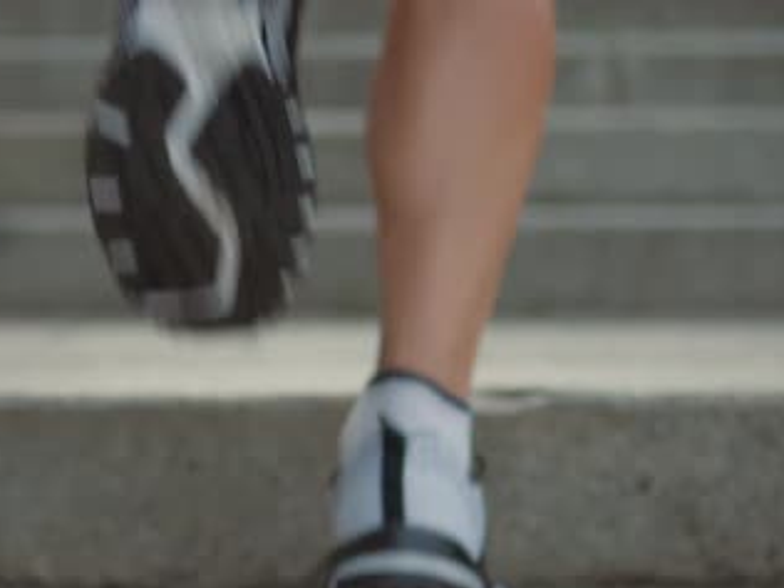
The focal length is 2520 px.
Question: Does the treaded rubber outsole at (236, 172) fit in 0.21 meters of space side to side?
Options: Yes | No
Answer: Yes

Question: What depth does the camera see the treaded rubber outsole at (236, 172) at?
Options: 0.75 meters | 1.20 meters
Answer: 1.20 meters

